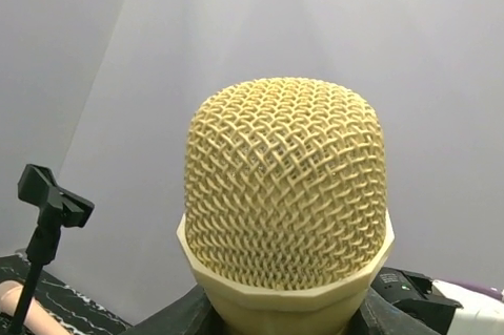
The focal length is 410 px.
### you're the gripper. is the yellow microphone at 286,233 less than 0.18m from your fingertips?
yes

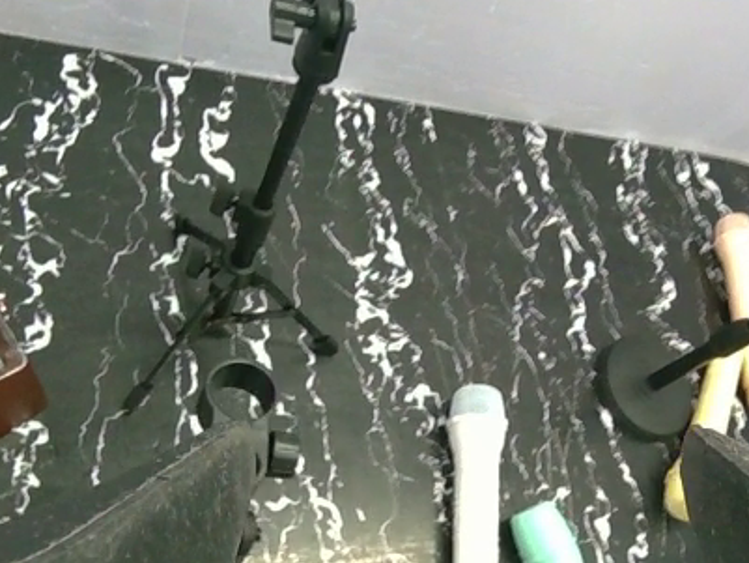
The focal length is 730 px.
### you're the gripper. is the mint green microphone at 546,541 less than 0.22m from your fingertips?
no

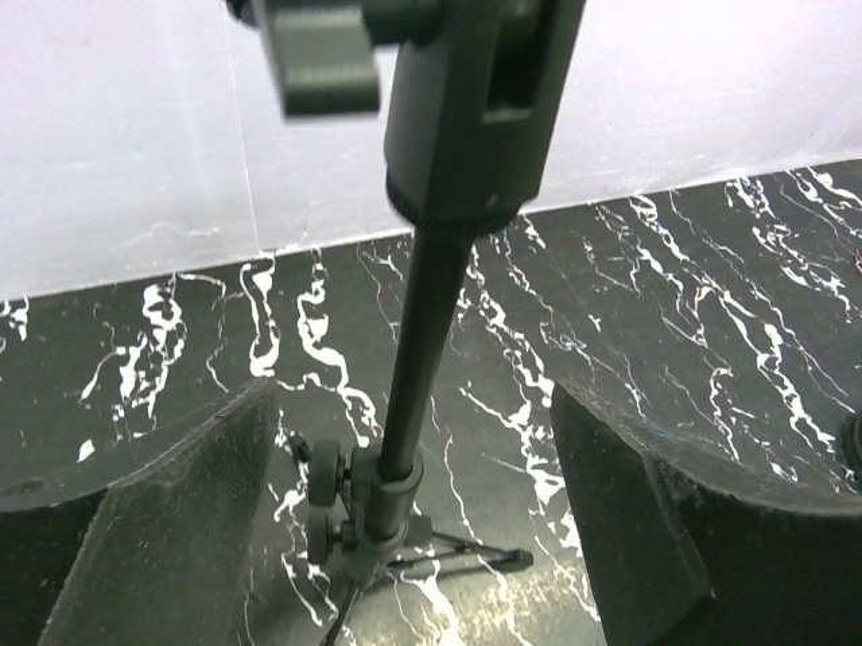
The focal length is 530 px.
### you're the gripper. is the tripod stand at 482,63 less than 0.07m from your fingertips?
no

